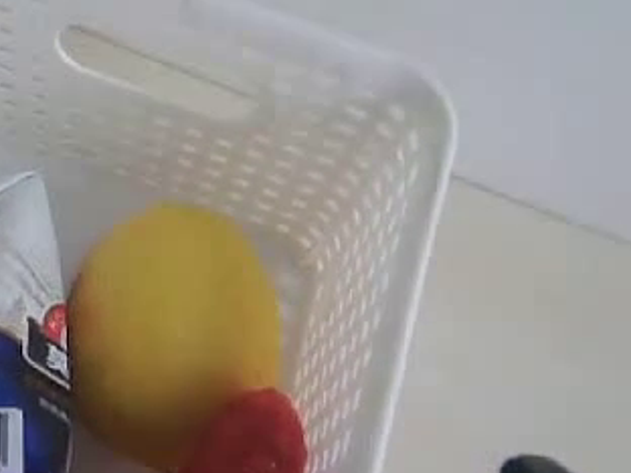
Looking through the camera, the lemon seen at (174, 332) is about 0.240m away.
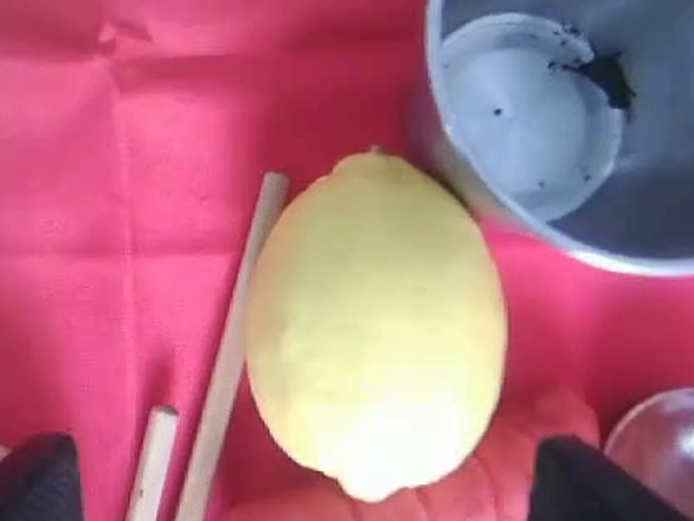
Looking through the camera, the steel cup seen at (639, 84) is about 0.205m away.
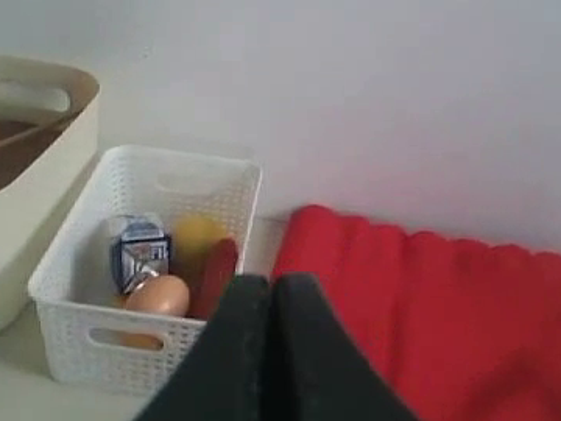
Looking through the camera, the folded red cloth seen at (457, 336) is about 0.660m away.
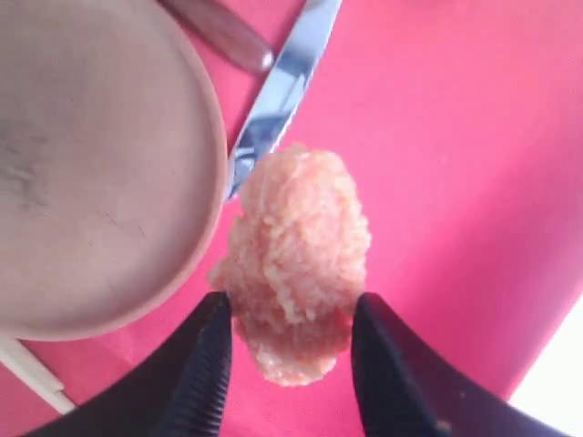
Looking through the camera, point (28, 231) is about 0.187m away.
